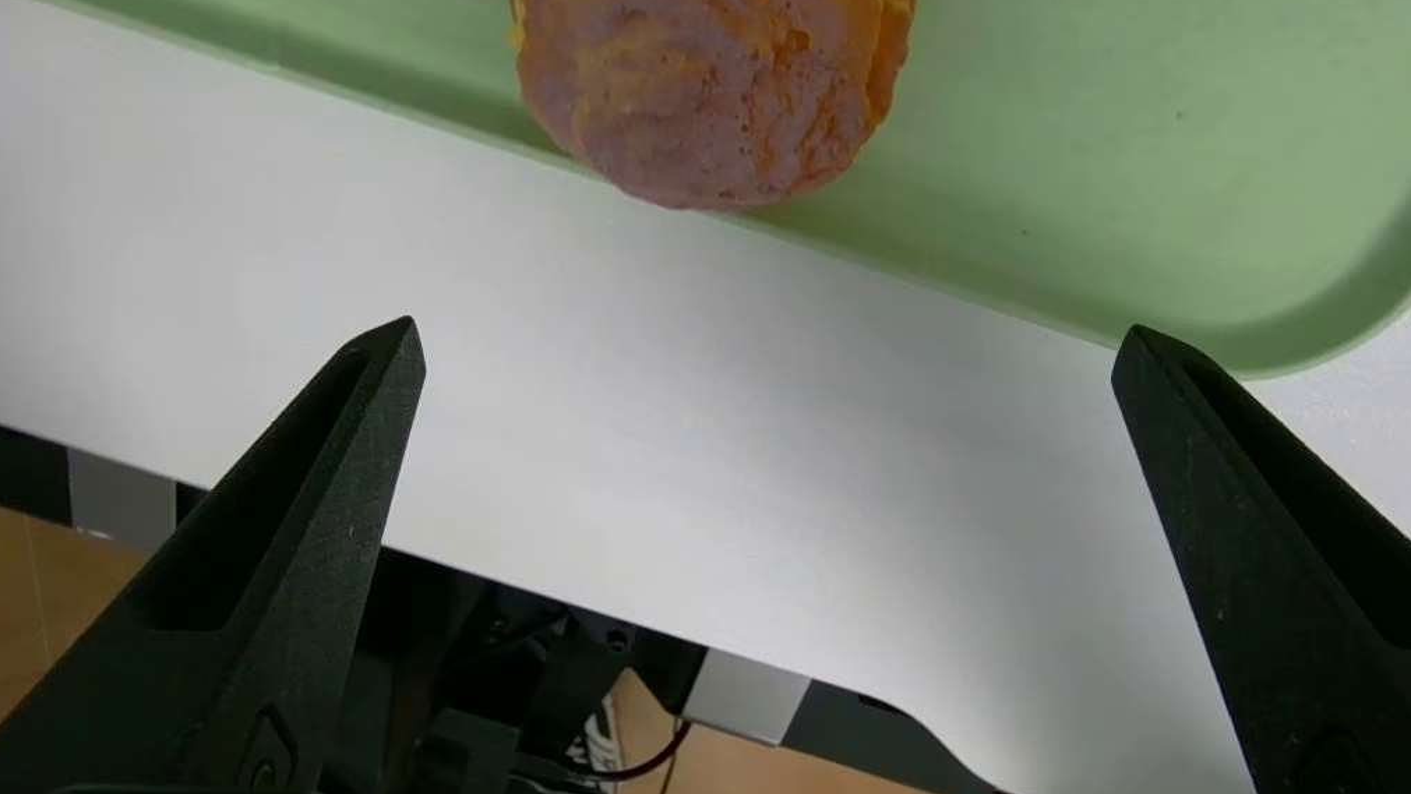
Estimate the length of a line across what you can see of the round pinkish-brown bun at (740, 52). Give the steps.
True size ≈ 6.8 cm
Edges: (518, 52), (907, 52)
Apparent size = 907 - 518 = 389 px
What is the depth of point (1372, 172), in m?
0.194
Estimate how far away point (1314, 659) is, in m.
0.084
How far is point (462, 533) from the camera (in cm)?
27.7
